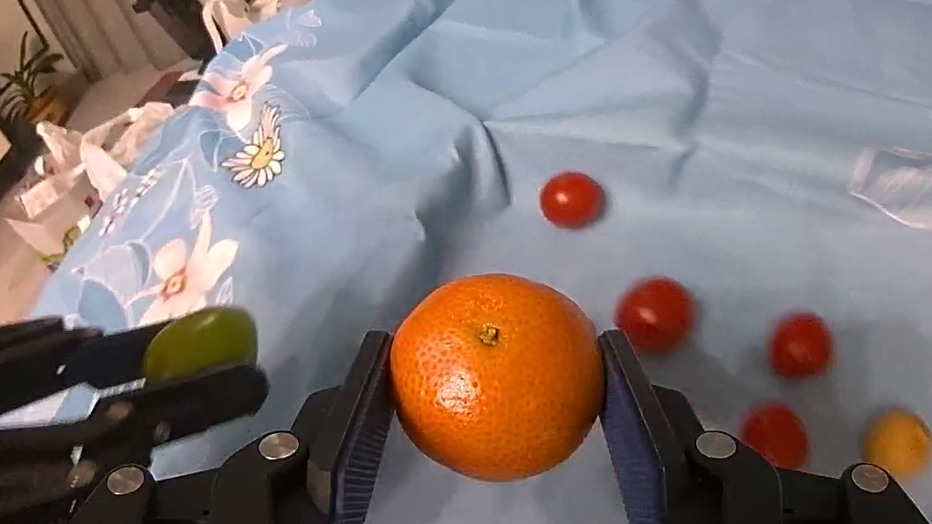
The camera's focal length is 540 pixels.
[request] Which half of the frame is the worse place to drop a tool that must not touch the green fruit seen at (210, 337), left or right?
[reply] left
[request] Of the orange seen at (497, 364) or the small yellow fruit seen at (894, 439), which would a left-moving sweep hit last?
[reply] the orange
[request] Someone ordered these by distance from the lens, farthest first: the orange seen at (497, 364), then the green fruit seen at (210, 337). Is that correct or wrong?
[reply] wrong
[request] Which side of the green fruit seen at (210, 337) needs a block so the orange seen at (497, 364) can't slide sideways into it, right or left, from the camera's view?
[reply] right
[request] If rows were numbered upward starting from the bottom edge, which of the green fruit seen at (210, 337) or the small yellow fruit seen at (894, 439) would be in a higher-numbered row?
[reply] the green fruit
